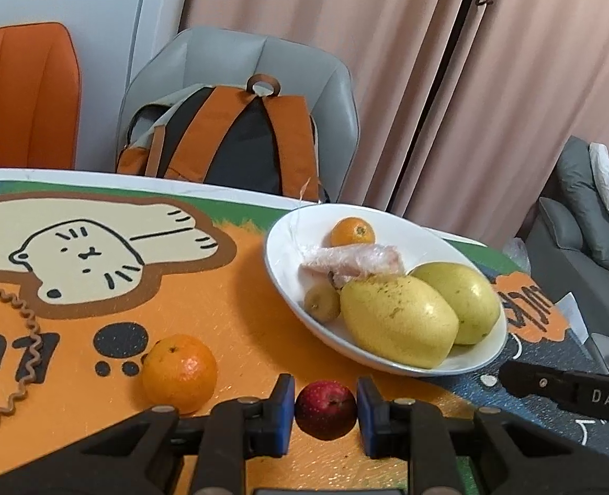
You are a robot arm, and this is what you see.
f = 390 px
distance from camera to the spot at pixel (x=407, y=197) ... 1.66 metres
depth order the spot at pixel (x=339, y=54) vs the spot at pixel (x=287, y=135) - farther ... The spot at pixel (x=339, y=54)
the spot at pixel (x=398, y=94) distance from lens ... 1.40 metres
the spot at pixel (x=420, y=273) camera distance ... 0.29 metres
